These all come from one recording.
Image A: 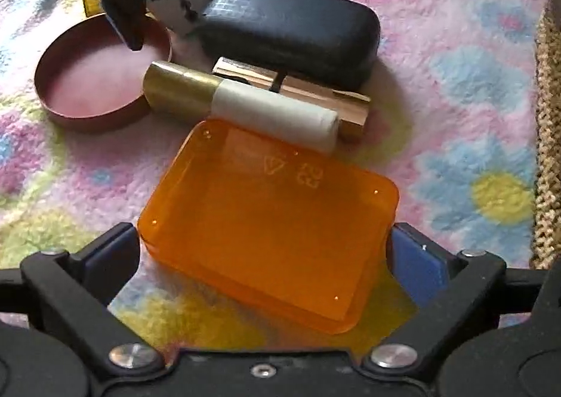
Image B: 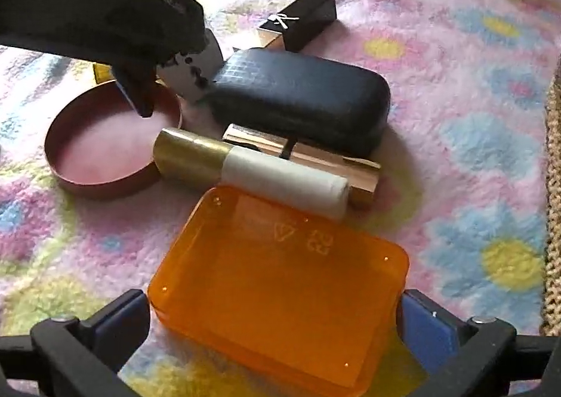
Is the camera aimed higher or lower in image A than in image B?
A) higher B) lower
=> B
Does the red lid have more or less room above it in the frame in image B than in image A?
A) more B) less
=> A
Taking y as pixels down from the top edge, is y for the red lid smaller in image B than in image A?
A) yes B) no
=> B
